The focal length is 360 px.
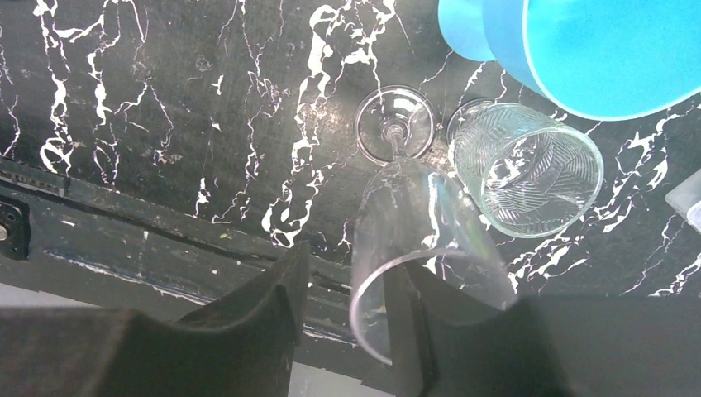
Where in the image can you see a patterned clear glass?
[528,165]

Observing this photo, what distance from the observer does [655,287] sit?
1.204 feet

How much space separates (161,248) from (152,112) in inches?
5.62

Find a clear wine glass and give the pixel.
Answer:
[421,240]

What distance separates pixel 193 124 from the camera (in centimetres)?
30.5

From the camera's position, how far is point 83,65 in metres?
0.286

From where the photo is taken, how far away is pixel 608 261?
1.163 ft

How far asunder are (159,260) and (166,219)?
0.054m

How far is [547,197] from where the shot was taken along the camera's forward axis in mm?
223

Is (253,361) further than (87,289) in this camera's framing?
No

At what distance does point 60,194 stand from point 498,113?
0.397 m

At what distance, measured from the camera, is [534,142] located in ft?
0.834

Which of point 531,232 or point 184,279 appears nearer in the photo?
point 531,232

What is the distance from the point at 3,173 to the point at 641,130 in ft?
1.870

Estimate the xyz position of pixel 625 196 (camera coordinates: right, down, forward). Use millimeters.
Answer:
(249, -5, 322)

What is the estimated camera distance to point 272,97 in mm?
292

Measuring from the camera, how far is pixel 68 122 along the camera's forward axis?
1.009ft

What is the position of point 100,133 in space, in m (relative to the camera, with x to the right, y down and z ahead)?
(-0.220, -0.060, 0.311)

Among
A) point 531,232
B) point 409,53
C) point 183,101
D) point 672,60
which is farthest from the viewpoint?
point 183,101
